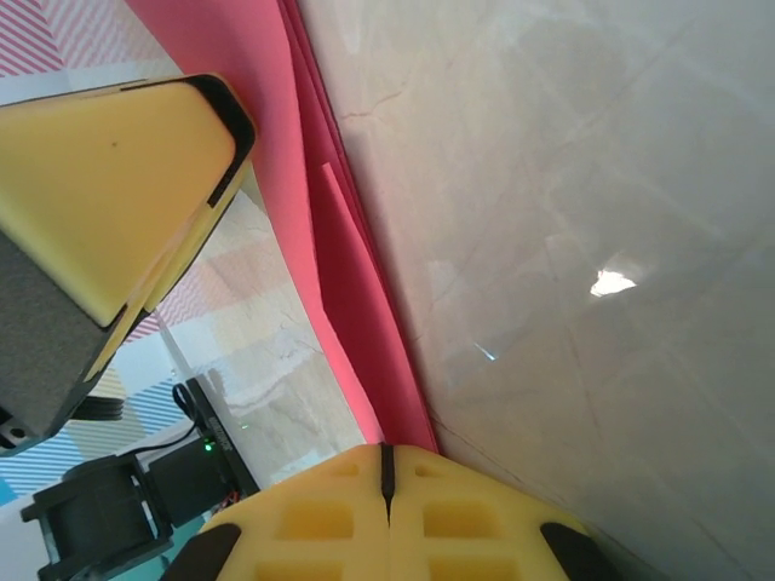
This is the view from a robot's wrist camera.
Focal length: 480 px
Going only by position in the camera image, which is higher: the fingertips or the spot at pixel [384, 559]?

In the camera image, the fingertips appear higher than the spot at pixel [384, 559].

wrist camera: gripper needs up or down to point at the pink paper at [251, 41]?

The gripper should go up.

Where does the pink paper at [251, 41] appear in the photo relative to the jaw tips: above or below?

In the photo, the pink paper at [251, 41] is above the jaw tips.

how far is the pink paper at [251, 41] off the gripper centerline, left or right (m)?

Roughly 0.024 metres to the left.

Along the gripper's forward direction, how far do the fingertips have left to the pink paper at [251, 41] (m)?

Something like 0.023 metres.

